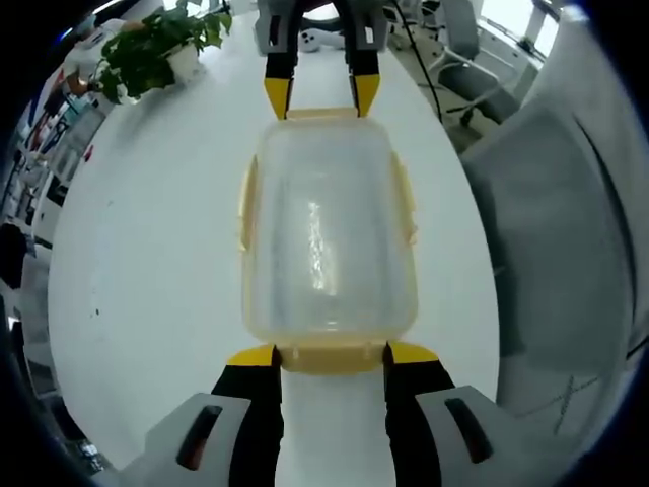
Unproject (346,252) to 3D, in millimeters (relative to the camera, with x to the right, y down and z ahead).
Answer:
(15, 8, 198)

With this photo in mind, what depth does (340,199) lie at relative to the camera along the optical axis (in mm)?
214

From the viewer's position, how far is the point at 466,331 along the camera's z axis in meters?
0.177

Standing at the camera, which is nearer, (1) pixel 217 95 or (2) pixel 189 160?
(2) pixel 189 160

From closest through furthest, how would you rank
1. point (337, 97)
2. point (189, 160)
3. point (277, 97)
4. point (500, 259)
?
point (277, 97), point (500, 259), point (189, 160), point (337, 97)

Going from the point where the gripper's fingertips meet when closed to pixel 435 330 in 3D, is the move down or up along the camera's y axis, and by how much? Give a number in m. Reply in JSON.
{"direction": "down", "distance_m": 0.034}

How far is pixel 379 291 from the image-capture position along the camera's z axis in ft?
0.616

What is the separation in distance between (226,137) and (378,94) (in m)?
0.246

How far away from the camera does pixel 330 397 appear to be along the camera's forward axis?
16.4cm

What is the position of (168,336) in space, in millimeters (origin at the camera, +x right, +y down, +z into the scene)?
(-186, 107, 179)

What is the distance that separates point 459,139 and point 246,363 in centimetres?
159.0

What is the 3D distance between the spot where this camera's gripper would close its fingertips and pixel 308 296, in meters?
0.063

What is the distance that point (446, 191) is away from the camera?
0.738 feet

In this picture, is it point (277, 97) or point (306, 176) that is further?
point (306, 176)

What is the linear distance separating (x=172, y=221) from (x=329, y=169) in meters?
0.207

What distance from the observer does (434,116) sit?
10.53 inches

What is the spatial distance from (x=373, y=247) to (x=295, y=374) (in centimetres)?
14.2

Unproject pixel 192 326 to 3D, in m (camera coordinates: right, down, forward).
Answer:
(-0.148, 0.088, 0.184)

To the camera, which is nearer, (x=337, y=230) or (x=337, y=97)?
(x=337, y=230)

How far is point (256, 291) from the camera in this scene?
0.618ft

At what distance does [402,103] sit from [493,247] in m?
0.251

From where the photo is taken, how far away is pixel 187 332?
0.182 m

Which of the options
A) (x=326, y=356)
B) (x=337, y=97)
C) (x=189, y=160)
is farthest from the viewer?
(x=337, y=97)

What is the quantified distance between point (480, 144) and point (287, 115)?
24.6 cm

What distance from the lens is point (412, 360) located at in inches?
3.18

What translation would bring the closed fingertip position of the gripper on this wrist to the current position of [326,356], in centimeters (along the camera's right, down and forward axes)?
(0.0, 1.2, -1.7)

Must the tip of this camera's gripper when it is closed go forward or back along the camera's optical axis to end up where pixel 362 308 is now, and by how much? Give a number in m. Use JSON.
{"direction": "forward", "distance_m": 0.059}
